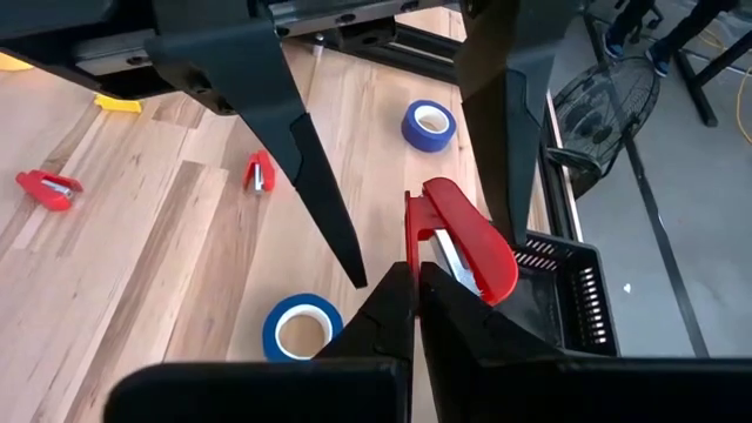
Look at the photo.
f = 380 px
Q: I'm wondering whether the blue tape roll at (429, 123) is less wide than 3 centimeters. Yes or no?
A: No.
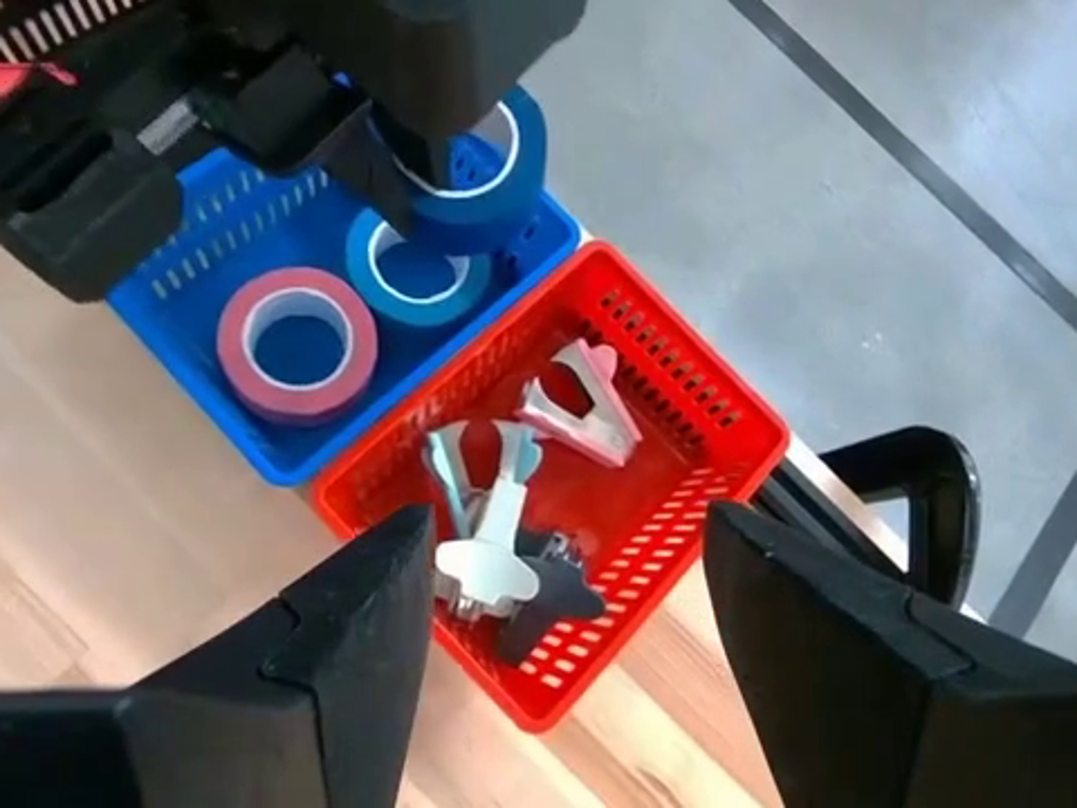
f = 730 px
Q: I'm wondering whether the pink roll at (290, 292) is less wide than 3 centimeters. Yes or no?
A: No.
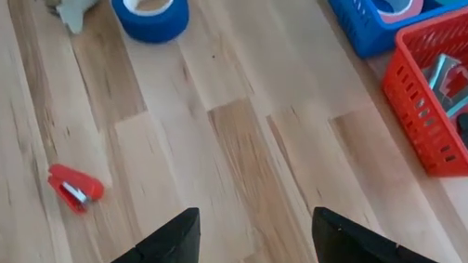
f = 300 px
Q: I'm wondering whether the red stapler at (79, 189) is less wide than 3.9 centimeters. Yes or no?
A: Yes.
